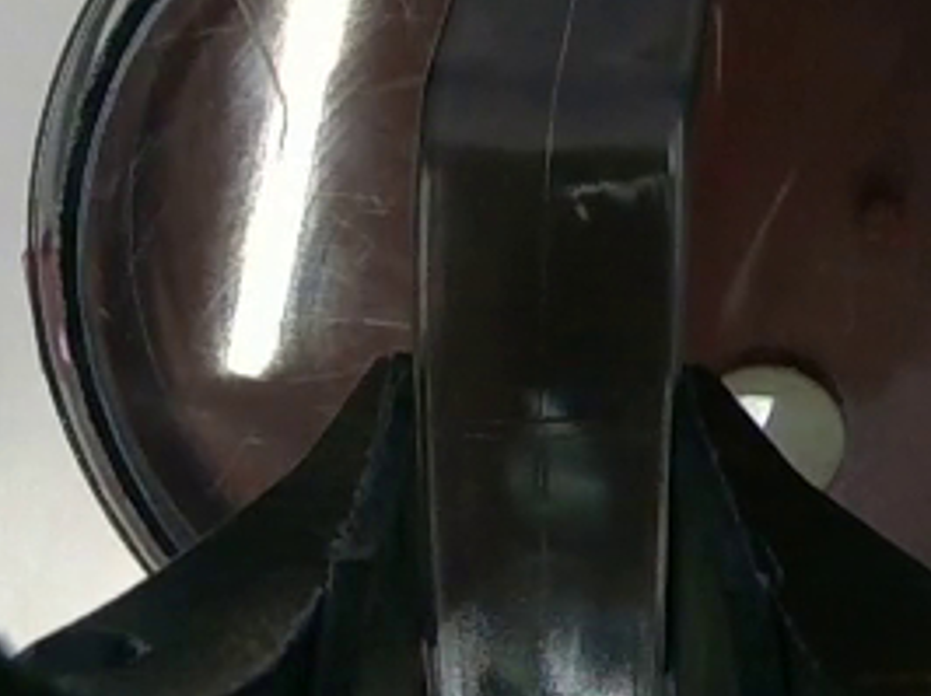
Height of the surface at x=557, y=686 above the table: 9 inches
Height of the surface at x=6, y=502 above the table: 0 inches
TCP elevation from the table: 8 inches
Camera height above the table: 13 inches
